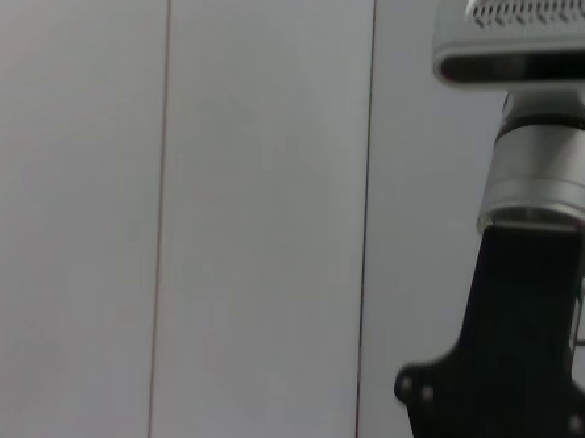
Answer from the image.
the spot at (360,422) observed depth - 100 centimeters
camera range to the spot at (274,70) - 83 centimeters
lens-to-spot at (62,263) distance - 57 centimeters
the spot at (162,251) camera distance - 67 centimeters
